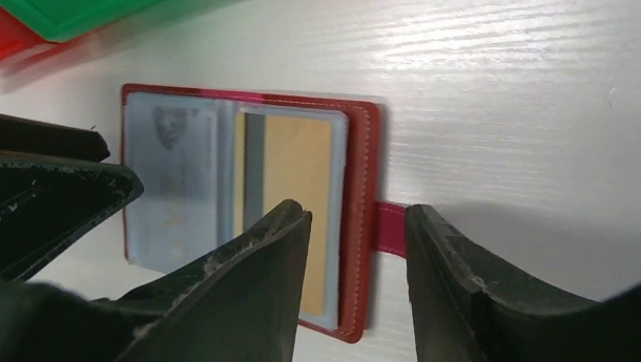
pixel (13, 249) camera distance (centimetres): 17.9
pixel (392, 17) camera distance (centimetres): 17.8
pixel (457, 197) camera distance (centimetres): 17.6
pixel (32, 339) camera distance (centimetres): 3.4
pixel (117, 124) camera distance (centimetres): 27.4
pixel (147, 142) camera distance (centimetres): 25.7
